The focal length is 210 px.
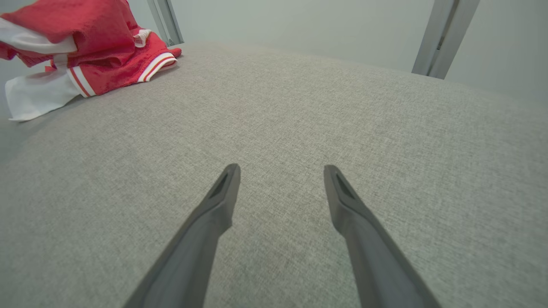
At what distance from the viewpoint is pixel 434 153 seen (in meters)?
0.154

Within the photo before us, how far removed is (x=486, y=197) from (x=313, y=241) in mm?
111

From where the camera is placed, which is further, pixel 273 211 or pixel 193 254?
pixel 273 211

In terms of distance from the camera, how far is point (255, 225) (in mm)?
128

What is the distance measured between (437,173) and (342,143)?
2.60 inches

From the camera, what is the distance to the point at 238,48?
384 mm

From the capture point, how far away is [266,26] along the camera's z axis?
27.54 inches

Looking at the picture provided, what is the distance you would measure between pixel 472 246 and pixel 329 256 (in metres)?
0.074

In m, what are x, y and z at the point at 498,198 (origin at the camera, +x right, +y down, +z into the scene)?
(0.137, 0.028, 0.123)

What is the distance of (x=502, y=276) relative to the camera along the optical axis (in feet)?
0.311

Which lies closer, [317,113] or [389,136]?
[389,136]

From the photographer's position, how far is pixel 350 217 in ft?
0.254

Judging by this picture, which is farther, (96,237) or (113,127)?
(113,127)

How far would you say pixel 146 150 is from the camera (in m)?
0.190

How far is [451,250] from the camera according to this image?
10.6cm

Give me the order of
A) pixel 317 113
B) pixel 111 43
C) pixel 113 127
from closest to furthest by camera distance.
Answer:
pixel 317 113 → pixel 113 127 → pixel 111 43

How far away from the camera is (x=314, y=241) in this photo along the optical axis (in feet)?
0.384

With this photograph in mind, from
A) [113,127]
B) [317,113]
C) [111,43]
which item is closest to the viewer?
[317,113]

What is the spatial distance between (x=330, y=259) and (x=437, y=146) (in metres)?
0.122

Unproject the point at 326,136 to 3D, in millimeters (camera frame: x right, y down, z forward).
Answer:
(44, -13, 177)

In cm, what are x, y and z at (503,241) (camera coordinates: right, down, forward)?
(12.2, 4.7, 10.6)

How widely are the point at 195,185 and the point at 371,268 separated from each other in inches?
5.01

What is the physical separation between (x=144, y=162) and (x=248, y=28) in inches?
28.46
